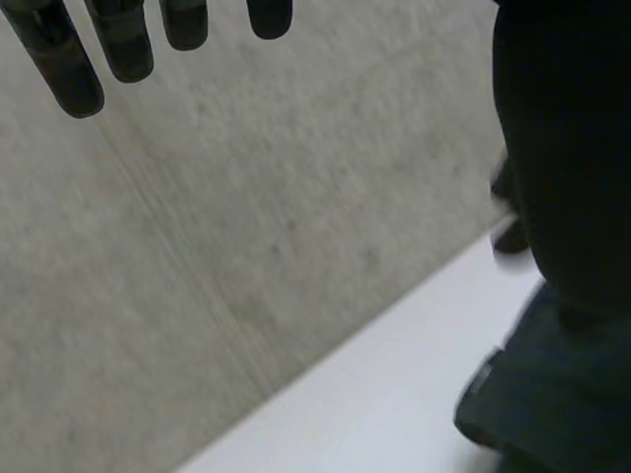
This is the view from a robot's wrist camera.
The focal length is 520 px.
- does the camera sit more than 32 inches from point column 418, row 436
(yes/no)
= no
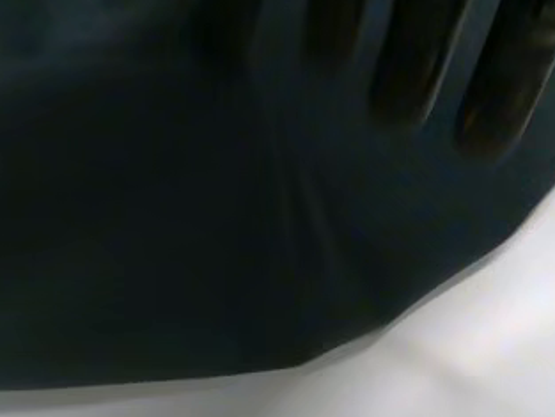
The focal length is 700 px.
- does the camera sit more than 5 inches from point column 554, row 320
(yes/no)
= yes
